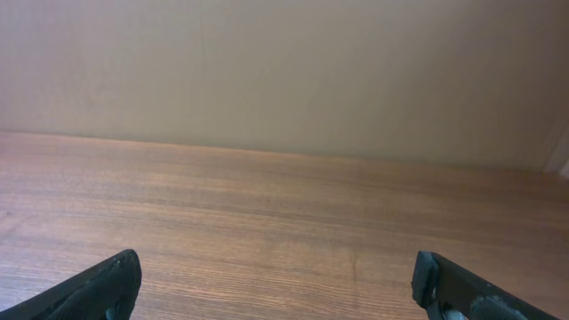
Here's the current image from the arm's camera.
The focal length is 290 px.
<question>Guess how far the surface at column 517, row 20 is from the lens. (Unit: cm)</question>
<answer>50.2 cm</answer>
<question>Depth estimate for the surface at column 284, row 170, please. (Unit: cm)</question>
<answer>55.6 cm</answer>
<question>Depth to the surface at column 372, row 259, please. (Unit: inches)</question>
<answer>13.9 in</answer>
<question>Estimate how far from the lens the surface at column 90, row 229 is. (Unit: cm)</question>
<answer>38.0 cm</answer>
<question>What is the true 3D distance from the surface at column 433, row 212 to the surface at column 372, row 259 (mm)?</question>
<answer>163 mm</answer>
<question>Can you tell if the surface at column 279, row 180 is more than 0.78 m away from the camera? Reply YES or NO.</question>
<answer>NO</answer>
